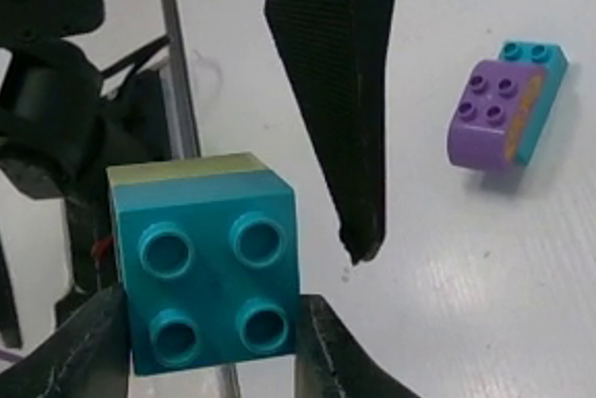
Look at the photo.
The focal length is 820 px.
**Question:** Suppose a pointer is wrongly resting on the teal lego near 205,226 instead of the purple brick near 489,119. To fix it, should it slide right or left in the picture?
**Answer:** right

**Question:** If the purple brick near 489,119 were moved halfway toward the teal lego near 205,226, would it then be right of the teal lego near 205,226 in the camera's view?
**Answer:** yes

